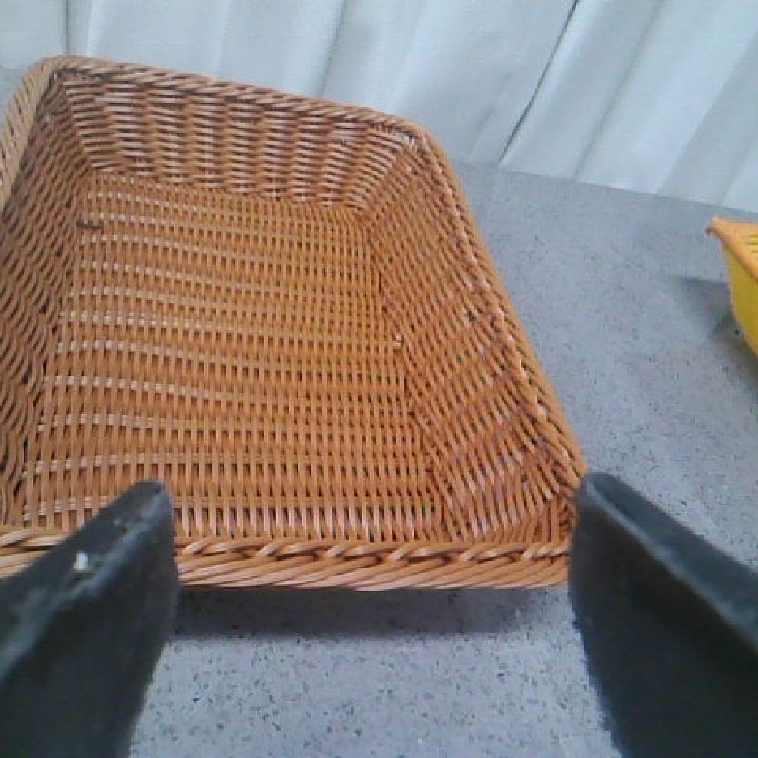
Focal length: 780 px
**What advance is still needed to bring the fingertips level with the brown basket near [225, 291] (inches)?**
Approximately 11.8 inches

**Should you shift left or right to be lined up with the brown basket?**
Left

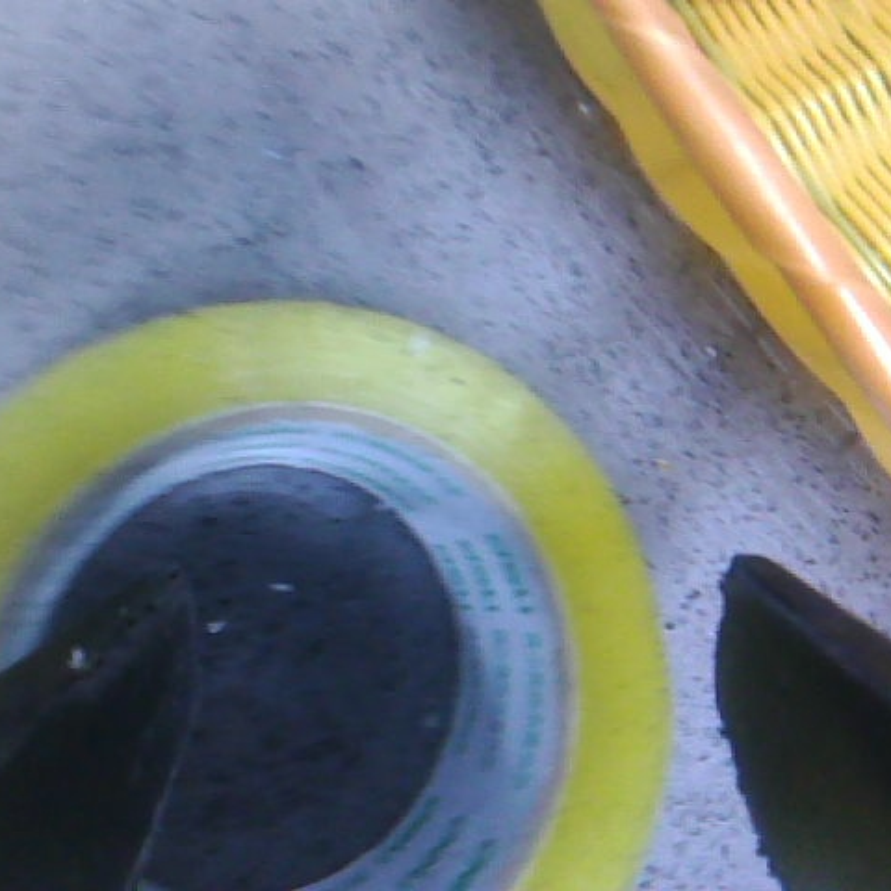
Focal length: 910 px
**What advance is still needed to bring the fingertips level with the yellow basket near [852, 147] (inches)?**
Approximately 4.0 inches

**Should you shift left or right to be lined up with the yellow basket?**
Right

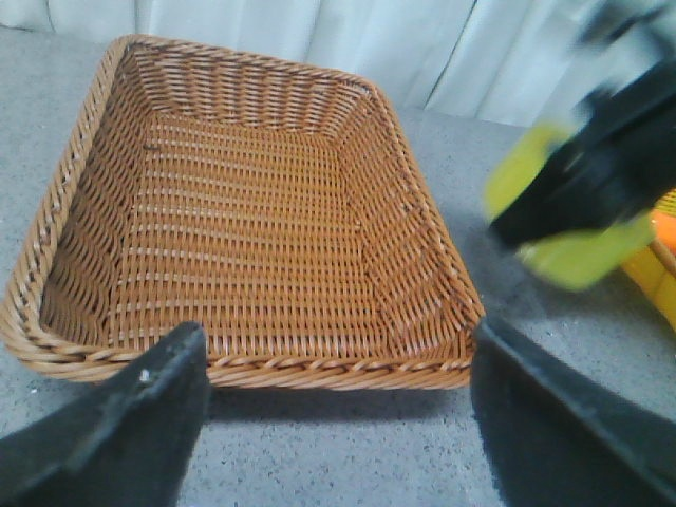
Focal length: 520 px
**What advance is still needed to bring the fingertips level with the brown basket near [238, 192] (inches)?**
Approximately 11.8 inches

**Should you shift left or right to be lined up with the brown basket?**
Left

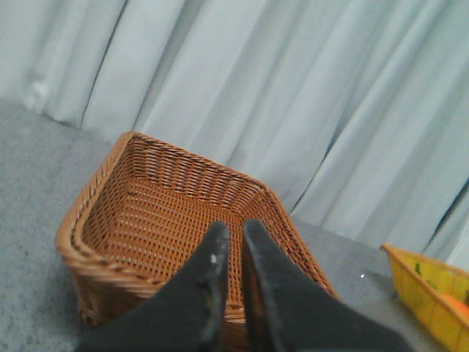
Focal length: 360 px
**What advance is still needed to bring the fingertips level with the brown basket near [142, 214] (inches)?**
Approximately 11.3 inches

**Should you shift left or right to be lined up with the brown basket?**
Left

